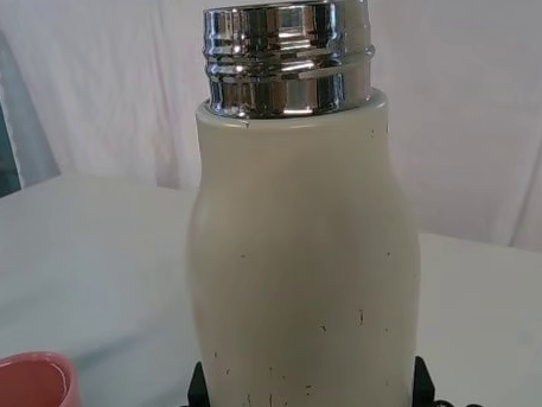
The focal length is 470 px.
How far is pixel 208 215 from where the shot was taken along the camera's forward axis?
0.392 feet

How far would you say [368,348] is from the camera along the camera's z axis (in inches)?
4.86

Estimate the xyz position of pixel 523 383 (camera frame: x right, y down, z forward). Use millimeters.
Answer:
(175, 125, 308)

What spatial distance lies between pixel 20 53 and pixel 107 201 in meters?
0.37

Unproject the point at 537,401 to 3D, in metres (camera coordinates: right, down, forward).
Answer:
(0.176, 0.131, 0.293)

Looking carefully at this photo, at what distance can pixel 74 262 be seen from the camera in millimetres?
533

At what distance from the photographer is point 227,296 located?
12.0 cm

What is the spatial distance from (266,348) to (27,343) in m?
0.36

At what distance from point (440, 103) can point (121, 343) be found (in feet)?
1.33

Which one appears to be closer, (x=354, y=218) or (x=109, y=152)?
(x=354, y=218)

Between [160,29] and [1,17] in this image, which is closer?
[160,29]

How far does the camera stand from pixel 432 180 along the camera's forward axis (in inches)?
21.64

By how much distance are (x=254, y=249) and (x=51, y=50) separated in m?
0.84

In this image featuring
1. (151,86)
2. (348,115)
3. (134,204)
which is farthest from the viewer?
(151,86)

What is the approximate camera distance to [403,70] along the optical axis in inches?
20.57

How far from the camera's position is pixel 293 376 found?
124mm

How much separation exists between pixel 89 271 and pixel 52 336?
11.3cm

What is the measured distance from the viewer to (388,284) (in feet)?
0.39

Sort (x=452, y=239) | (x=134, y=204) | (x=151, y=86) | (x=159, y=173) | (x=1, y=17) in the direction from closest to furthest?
(x=452, y=239)
(x=134, y=204)
(x=151, y=86)
(x=159, y=173)
(x=1, y=17)

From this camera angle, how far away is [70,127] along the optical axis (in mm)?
873

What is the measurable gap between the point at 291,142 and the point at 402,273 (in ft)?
0.16

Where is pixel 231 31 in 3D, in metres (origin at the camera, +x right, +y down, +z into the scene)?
(-0.009, -0.038, 0.105)

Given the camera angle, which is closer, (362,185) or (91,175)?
(362,185)
